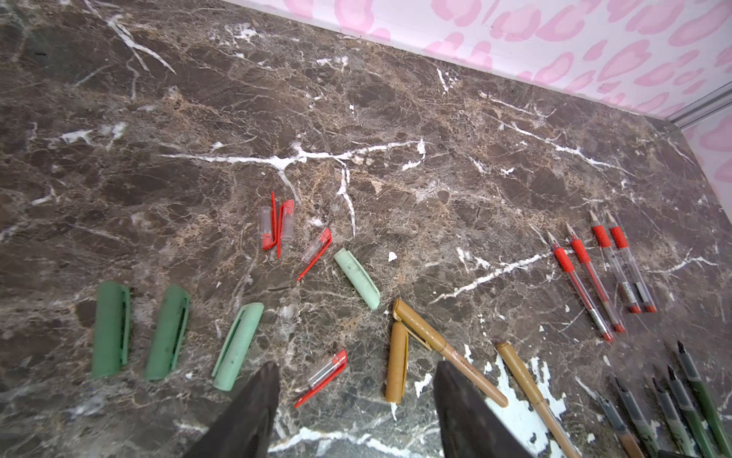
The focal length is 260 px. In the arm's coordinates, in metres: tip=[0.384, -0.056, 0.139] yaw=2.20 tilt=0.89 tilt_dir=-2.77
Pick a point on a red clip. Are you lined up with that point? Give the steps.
Red clip: at (322, 372)
Where the gripper would land if lowered vertically: (309, 355)
Gap right in the image ≈ 0.010 m
Gap up in the image ≈ -0.011 m
Image right, in the arm's axes = (cos(yaw), sin(yaw)) = (cos(2.20), sin(2.20)) = (-0.589, 0.808)
Image up, in the arm's axes = (-sin(yaw), cos(yaw)) = (-0.808, -0.589)
Move = gap right × image right + gap up × image up = 0.010 × (-0.589, 0.808) + (-0.011) × (-0.808, -0.589) = (0.003, 0.015) m
Target = tip + move = (0.384, -0.056) + (0.003, 0.015) = (0.387, -0.041) m
Distance to move = √(0.003² + 0.015²) = 0.015 m
Lined up (within 0.02 m)? 0.015 < 0.02, so yes
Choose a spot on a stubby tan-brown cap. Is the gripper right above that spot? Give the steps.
Stubby tan-brown cap: at (397, 362)
Where the gripper would land if lowered vertically: (309, 355)
Gap right in the image ≈ 0.074 m
Gap up in the image ≈ -0.007 m
Image right, in the arm's axes = (cos(yaw), sin(yaw)) = (cos(2.20), sin(2.20)) = (-0.589, 0.808)
Image up, in the arm's axes = (-sin(yaw), cos(yaw)) = (-0.808, -0.589)
Move = gap right × image right + gap up × image up = 0.074 × (-0.589, 0.808) + (-0.007) × (-0.808, -0.589) = (-0.038, 0.064) m
Target = tip + move = (0.384, -0.056) + (-0.038, 0.064) = (0.346, 0.008) m
Distance to move = √((-0.038)² + 0.064²) = 0.074 m
Lined up (within 0.02 m)? 0.074 ≥ 0.02, so no
